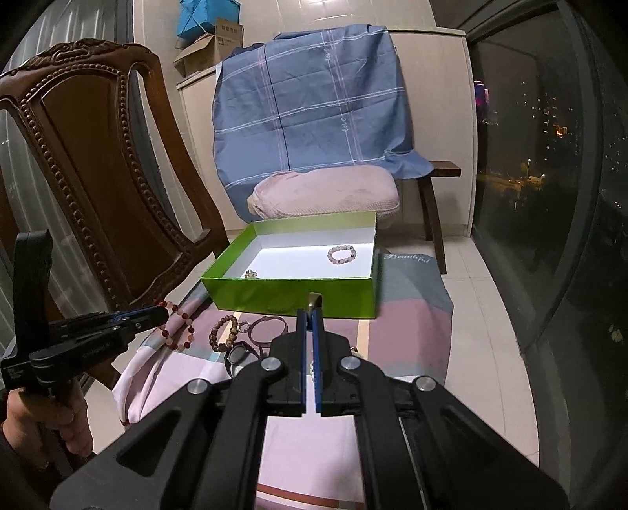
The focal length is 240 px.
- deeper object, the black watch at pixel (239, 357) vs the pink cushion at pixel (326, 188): pink cushion
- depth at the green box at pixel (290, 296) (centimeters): 33.1
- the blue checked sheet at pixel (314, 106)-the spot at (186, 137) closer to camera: blue checked sheet at pixel (314, 106)
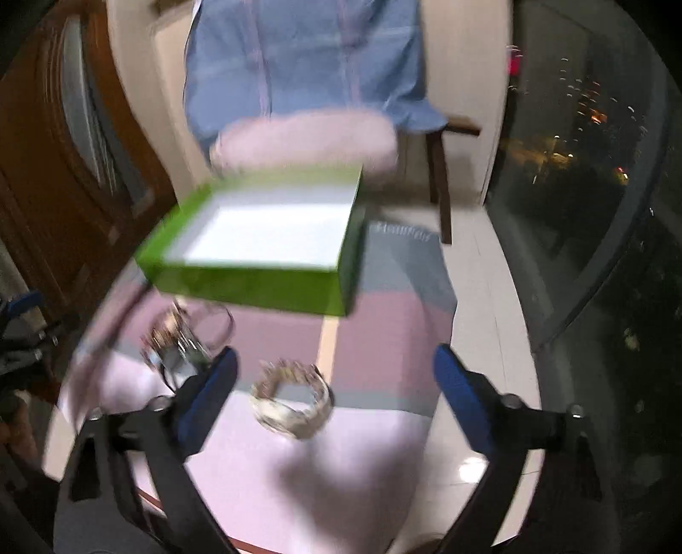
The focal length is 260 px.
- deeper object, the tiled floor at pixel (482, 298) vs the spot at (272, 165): tiled floor at pixel (482, 298)
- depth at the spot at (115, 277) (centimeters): 28.6
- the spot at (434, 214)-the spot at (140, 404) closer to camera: spot at (140, 404)
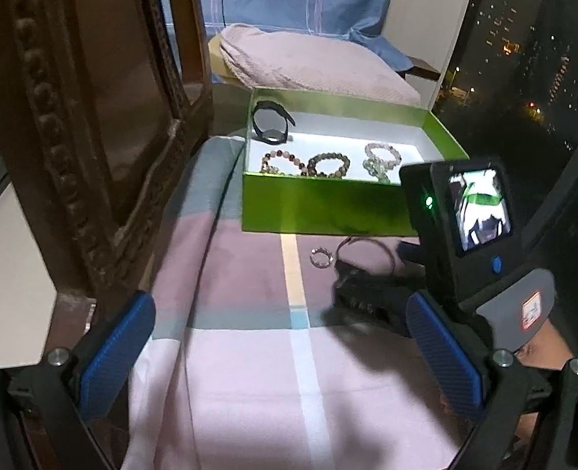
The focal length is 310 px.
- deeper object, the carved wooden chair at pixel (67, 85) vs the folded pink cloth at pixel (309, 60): folded pink cloth
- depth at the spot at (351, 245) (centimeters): 31.1
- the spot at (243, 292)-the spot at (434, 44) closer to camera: spot at (243, 292)
